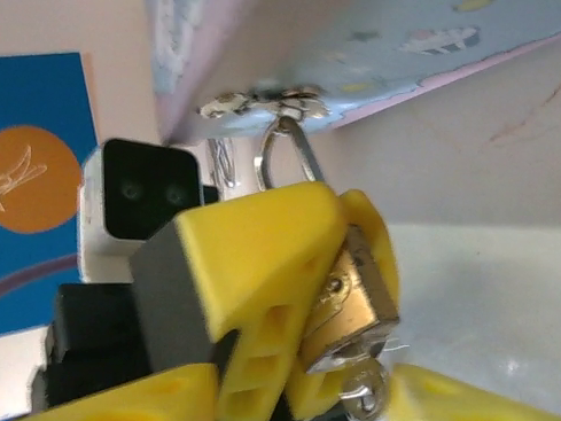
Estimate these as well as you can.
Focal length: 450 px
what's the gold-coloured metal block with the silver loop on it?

It's a padlock.

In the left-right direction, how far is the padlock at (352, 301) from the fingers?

Right: 1.1 cm

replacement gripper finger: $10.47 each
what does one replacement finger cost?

One replacement gripper finger costs $10.47.

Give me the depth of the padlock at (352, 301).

Approx. 9.7 cm

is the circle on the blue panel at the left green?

No, the circle is orange.

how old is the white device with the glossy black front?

I can't tell its age from the photo.

